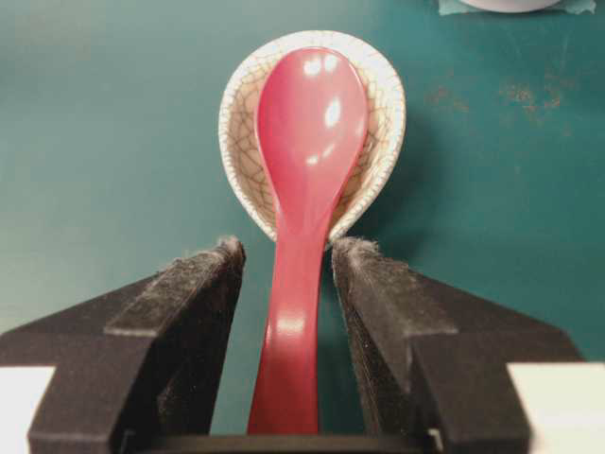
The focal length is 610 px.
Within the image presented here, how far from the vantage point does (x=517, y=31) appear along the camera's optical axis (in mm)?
257

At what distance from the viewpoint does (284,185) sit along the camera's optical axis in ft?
0.64

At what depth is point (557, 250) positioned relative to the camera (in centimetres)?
20.2

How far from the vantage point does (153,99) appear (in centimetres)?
25.0

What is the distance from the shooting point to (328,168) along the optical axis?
0.650 feet

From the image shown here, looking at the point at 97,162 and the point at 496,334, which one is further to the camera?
the point at 97,162

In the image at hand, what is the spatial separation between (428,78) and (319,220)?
3.77 inches

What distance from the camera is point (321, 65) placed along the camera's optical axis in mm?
215

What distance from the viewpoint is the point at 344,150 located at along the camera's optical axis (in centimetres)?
20.1

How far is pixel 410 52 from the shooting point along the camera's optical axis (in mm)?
255

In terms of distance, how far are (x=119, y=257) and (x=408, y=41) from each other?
148mm

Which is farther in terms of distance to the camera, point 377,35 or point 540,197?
point 377,35

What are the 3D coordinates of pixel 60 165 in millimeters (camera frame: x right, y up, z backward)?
(-92, 27, -236)

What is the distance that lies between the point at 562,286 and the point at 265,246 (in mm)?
98

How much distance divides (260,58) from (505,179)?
97 mm

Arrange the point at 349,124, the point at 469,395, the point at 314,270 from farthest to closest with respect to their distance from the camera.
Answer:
1. the point at 349,124
2. the point at 314,270
3. the point at 469,395

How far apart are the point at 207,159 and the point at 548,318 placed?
0.13m

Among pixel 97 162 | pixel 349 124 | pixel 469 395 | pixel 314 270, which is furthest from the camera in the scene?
pixel 97 162

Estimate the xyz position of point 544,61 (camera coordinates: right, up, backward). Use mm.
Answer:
(99, 70, -247)

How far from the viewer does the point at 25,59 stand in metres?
0.27

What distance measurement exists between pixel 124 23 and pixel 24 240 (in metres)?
0.11

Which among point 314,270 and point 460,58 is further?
point 460,58

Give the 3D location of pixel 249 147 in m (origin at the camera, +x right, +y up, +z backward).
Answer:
(-0.017, 0.031, -0.215)
